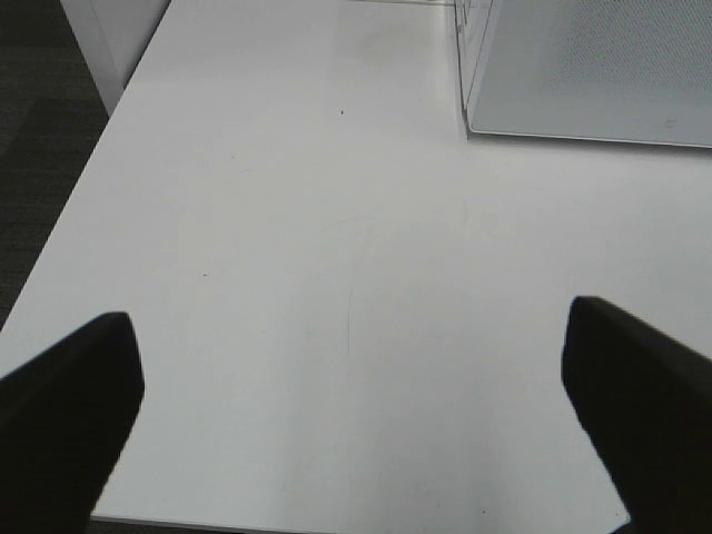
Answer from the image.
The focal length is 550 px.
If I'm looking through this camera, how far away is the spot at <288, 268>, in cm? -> 43.8cm.
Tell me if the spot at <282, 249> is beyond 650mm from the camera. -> No.
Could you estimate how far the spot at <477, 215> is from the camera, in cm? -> 47.8cm.
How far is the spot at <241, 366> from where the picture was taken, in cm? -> 38.6cm.
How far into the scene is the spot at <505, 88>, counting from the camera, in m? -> 0.471m.
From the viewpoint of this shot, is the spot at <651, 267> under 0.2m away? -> No.
